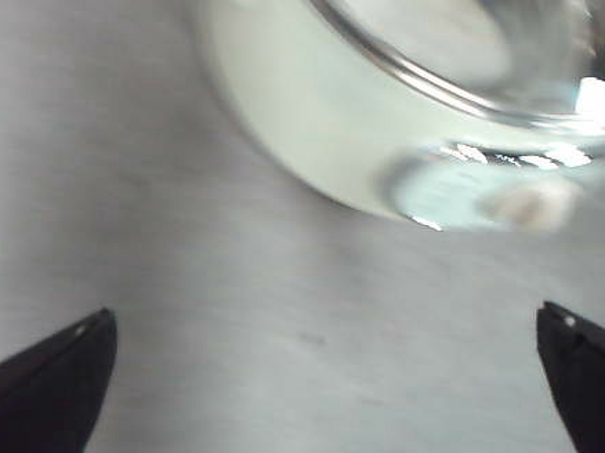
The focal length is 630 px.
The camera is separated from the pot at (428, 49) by 379mm.
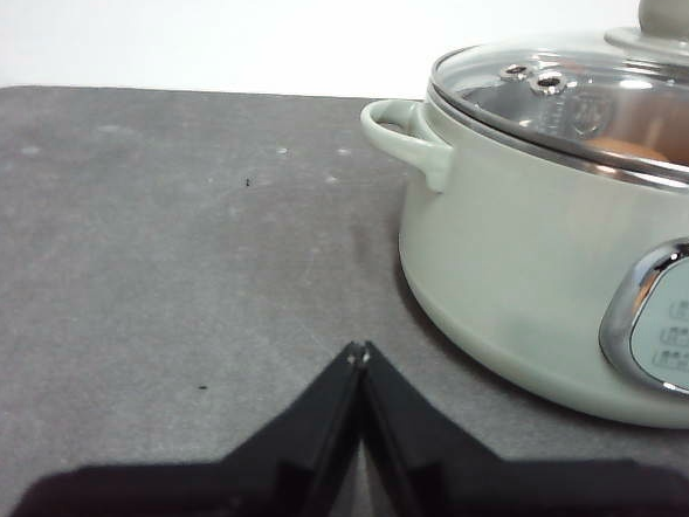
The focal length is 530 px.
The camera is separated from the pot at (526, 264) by 232mm.
